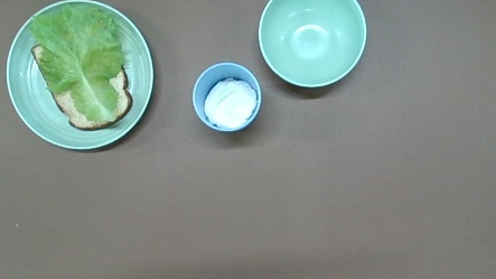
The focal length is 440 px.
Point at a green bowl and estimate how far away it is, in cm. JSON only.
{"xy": [311, 28], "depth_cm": 57.8}
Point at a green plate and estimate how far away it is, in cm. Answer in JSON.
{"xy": [33, 101], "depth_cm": 59.3}
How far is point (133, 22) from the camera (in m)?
0.599
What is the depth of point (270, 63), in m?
0.551
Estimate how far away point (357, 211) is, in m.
0.606
